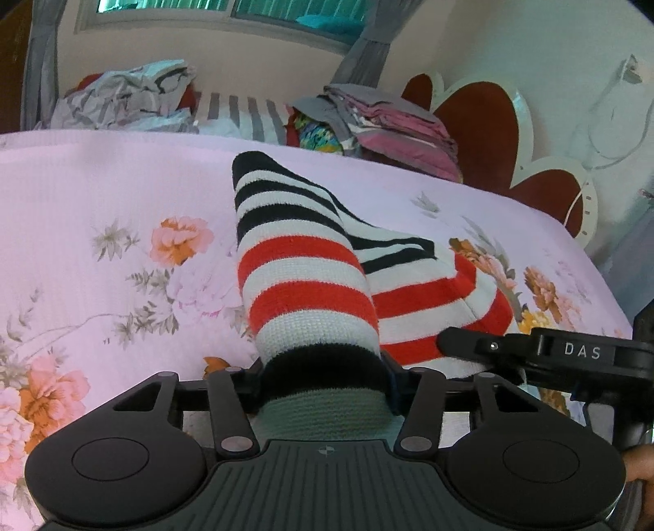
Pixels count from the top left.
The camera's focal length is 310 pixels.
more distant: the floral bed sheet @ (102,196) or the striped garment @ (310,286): The floral bed sheet
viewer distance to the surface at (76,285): 17.5 cm
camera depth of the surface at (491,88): 103.8 cm
